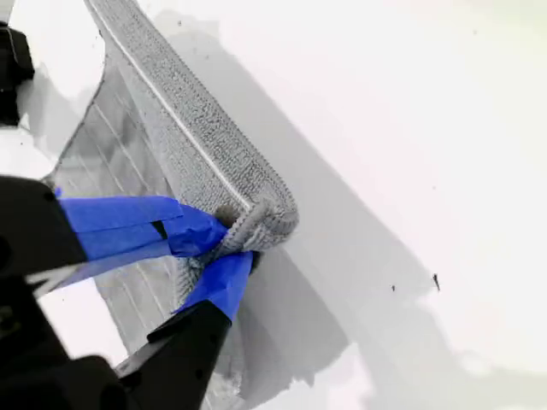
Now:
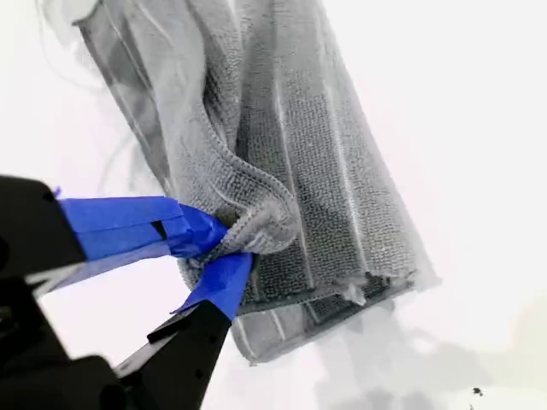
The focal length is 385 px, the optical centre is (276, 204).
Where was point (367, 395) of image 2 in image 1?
out of view
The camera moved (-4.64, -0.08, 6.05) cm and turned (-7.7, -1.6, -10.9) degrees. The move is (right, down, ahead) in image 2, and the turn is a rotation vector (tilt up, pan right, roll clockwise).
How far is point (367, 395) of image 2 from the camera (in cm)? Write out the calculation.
Same point in image 1: out of view, so can't triangulate
Depth by eye ≈ 20.3 cm
